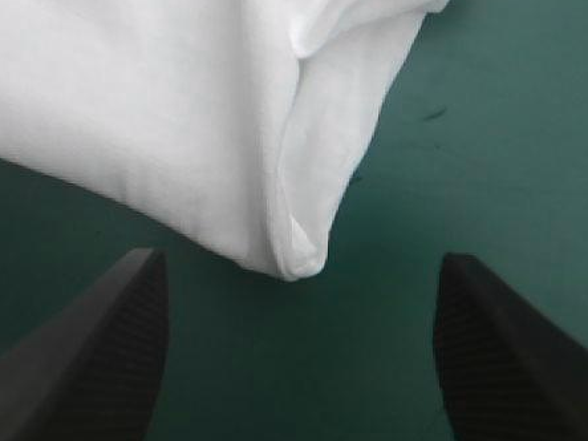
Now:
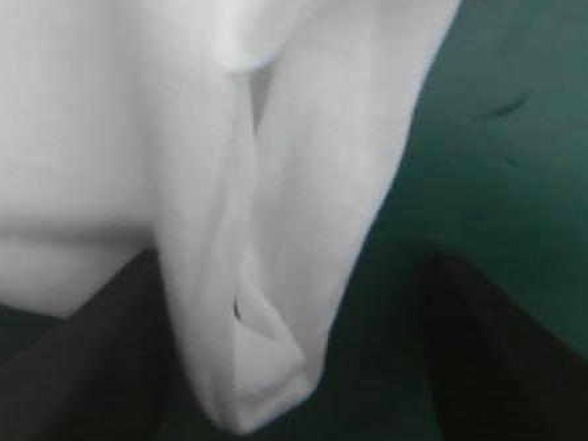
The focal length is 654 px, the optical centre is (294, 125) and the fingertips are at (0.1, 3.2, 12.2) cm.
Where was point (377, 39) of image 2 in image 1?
[364, 60]
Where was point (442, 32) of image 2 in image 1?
[399, 65]
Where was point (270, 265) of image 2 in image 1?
[296, 189]
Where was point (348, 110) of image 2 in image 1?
[346, 102]
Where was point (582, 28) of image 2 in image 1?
[478, 71]
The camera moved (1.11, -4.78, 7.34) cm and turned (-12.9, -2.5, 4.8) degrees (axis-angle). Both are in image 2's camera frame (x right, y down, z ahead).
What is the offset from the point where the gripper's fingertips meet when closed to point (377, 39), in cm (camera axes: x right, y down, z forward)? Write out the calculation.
Same point in image 1: (364, 60)
Lens distortion: small
Corrected for the turn = (364, 60) rotated by (12.9, 2.5, -4.8) degrees = (385, -103)
Disparity in y = -103 − 39 = -142 px
Pixels from centre = -103 − 125 = -228 px
Depth = (focal length × move down − pixels from centre × move ahead) ÷ disparity = (654 × (-4.78) − (-228) × 7.34) ÷ (-142) = (-3126.12 − (-1673.52)) ÷ (-142) = -1452.6 ÷ (-142) = 10.2 cm
Right of the camera = (x − centre x) × depth ÷ focal length = (377 − 294) × 10.2 ÷ 654 = 1.3 cm
Down from the camera = (y − centre y) × depth ÷ focal length = (39 − 125) × 10.2 ÷ 654 = -1.3 cm
From the fingertips = (right, down, depth) − fingertips = (1.3, -1.3, 10.2) − (0.1, 3.2, 12.2) = (1.2, -4.5, -2.0) cm
Between the fingers? no
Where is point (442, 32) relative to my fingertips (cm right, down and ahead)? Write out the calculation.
Same point in image 1: (399, 65)
Lens distortion: small
Corrected for the turn = (399, 65) rotated by (12.9, 2.5, -4.8) degrees = (422, -101)
Disparity in y = -101 − 32 = -133 px
Pixels from centre = -101 − 125 = -226 px
Depth = (focal length × move down − pixels from centre × move ahead) ÷ disparity = (654 × (-4.78) − (-226) × 7.34) ÷ (-133) = (-3126.12 − (-1658.84)) ÷ (-133) = -1467.28 ÷ (-133) = 11.0 cm
Right of the camera = (x − centre x) × depth ÷ focal length = (442 − 294) × 11.0 ÷ 654 = 2.5 cm
Down from the camera = (y − centre y) × depth ÷ focal length = (32 − 125) × 11.0 ÷ 654 = -1.6 cm
From the fingertips = (right, down, depth) − fingertips = (2.5, -1.6, 11.0) − (0.1, 3.2, 12.2) = (2.4, -4.8, -1.2) cm
Between the fingers? no
